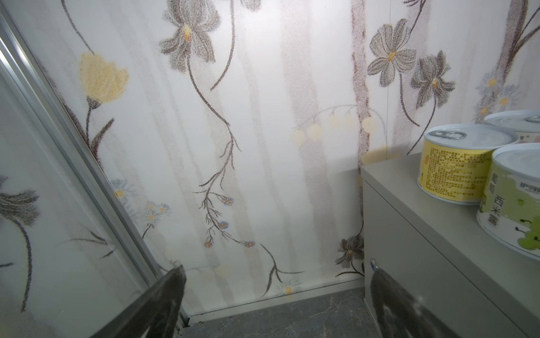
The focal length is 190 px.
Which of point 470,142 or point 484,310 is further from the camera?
point 470,142

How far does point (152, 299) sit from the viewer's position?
0.072m

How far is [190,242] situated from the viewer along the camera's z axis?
46.0 centimetres

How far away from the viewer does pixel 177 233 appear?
0.446m

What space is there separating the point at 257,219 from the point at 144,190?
25.0 cm

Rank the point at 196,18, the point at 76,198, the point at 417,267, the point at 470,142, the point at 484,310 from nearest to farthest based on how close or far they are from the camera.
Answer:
the point at 484,310 → the point at 470,142 → the point at 417,267 → the point at 196,18 → the point at 76,198

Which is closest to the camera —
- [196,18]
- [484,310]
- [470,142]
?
[484,310]

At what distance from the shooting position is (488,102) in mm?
403

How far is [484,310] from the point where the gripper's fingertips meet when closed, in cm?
18.6

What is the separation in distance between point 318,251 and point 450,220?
360mm

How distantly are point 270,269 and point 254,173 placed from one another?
0.891 feet

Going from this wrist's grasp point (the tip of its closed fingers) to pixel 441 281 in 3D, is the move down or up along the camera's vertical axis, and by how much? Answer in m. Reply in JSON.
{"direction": "down", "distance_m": 0.058}

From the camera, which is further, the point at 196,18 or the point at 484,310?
the point at 196,18

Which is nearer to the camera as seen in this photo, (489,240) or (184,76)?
(489,240)

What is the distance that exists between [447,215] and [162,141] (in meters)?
0.445

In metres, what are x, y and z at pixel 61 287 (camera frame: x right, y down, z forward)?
(-0.343, 0.179, 0.300)

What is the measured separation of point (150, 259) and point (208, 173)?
25.5cm

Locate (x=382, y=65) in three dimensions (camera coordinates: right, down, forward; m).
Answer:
(0.202, -0.180, 0.360)

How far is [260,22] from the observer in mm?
317

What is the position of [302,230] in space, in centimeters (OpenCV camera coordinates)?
(6.7, 15.1, 47.9)

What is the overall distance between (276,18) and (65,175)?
44.6cm

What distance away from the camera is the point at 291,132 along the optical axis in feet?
1.279

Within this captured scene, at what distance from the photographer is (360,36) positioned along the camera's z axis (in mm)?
339

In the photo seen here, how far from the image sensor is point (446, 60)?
1.200ft

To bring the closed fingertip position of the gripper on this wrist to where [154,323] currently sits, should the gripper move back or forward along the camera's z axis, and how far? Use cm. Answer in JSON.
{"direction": "back", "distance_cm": 1.7}

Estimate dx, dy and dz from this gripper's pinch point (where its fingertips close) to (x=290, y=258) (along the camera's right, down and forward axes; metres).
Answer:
(0.040, 0.181, 0.413)

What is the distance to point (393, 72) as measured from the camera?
36.6cm
